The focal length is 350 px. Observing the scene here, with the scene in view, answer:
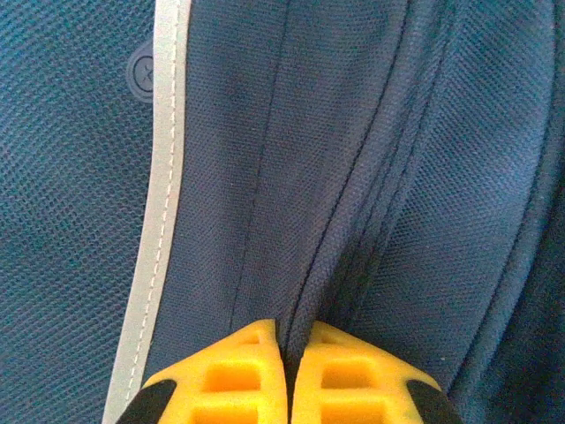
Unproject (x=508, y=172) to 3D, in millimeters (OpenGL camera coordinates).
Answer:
(62, 11, -95)

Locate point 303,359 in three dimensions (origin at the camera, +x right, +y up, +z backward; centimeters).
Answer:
(0.5, -3.0, -7.1)

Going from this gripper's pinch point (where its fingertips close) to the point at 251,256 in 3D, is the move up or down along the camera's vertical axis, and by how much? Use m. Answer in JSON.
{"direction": "up", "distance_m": 0.022}

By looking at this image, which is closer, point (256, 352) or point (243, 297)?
point (256, 352)

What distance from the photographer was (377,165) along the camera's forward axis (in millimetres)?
82

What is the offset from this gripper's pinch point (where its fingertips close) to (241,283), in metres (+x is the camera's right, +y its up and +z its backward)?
(-0.013, 0.014, -0.006)

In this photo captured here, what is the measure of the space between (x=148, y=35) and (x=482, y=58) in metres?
0.09

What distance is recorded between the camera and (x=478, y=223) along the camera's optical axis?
3.76 inches

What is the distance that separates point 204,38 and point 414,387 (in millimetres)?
94

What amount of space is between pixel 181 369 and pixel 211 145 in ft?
0.19

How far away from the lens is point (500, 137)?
0.09m

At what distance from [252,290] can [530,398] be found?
8.6 centimetres

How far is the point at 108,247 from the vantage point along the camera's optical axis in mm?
98

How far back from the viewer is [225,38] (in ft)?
0.30

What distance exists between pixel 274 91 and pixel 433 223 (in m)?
0.06

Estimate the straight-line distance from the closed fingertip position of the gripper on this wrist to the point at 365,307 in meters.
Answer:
0.02

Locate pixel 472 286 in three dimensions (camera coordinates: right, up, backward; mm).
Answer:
(53, -20, -97)

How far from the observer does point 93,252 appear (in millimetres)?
97

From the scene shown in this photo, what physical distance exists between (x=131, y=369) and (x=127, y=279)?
0.03 metres

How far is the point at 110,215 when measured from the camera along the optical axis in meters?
0.10

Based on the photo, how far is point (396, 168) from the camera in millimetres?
89

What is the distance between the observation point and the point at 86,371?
0.10 m

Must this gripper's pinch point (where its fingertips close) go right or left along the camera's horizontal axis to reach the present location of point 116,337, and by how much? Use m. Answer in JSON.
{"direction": "left", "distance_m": 0.050}

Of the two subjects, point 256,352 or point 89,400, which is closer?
point 256,352
